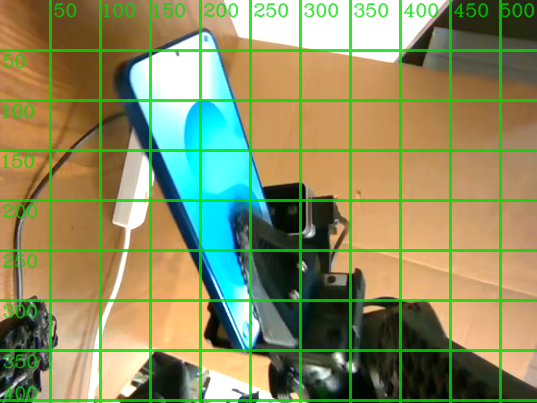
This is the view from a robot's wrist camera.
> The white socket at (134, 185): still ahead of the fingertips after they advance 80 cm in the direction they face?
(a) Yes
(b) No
b
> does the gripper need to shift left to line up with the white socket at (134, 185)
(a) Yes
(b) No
a
